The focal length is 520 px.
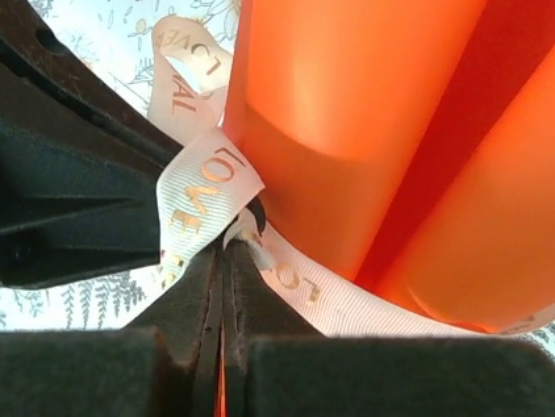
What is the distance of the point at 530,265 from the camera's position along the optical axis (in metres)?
0.134

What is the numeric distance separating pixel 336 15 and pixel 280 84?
24 mm

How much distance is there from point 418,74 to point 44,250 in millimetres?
122

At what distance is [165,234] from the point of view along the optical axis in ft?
0.437

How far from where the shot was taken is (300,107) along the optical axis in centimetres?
13.9

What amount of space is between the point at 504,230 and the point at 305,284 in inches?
2.18

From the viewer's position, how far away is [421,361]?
0.035 metres

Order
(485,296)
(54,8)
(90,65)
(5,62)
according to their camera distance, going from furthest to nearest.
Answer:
(54,8) → (90,65) → (485,296) → (5,62)

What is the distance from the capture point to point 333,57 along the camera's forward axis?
0.423ft

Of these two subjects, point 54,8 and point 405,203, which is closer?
point 405,203

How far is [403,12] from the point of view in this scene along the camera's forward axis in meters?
0.122

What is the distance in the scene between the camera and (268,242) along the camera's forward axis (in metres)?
0.156

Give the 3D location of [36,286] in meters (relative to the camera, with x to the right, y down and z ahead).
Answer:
(-0.074, 0.024, 0.153)

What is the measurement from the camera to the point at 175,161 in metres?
0.137

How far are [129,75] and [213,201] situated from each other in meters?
0.228

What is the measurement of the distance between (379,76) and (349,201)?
0.122 feet

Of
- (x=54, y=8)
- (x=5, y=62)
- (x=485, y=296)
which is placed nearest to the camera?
(x=5, y=62)

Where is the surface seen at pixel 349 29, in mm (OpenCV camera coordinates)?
(17, -43, 125)

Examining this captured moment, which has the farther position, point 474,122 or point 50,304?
point 50,304

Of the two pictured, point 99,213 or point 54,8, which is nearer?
point 99,213

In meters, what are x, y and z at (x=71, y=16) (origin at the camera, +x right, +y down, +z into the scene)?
(-0.155, -0.145, 0.370)

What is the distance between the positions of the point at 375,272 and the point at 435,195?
0.033 meters

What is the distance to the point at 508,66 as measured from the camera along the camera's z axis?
0.453ft
